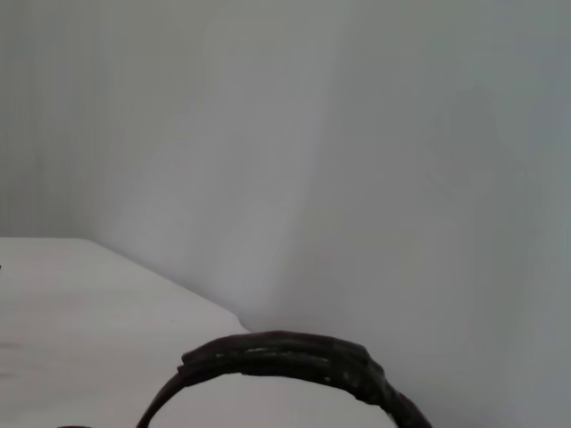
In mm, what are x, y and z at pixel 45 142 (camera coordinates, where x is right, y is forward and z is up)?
(-495, 1100, 148)

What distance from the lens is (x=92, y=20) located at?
3.213 feet

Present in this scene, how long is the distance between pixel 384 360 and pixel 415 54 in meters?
0.320

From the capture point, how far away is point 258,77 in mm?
708

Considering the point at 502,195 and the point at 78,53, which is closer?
the point at 502,195

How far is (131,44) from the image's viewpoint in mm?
900

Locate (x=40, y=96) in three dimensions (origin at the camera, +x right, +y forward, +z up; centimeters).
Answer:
(-51.2, 111.4, 24.3)

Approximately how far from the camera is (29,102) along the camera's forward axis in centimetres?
114.6

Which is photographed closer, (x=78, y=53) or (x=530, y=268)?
(x=530, y=268)

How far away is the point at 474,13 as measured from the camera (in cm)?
51.7

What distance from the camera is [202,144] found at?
781 millimetres

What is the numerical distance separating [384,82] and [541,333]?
292mm

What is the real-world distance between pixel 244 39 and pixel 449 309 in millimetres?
439

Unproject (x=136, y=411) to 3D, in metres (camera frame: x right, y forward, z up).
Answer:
(-0.120, 0.421, -0.152)

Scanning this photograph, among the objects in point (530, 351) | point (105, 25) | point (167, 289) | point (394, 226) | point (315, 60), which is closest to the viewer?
point (530, 351)

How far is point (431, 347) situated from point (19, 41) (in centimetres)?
109.7

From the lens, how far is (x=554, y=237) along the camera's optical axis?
467mm

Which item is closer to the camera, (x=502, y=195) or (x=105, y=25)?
(x=502, y=195)

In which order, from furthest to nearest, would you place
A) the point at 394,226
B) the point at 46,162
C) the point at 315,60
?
the point at 46,162
the point at 315,60
the point at 394,226

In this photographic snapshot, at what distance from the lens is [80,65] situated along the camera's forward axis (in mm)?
1006

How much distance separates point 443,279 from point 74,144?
30.22 inches

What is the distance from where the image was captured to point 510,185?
1.613 feet

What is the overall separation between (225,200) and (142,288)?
6.51 inches
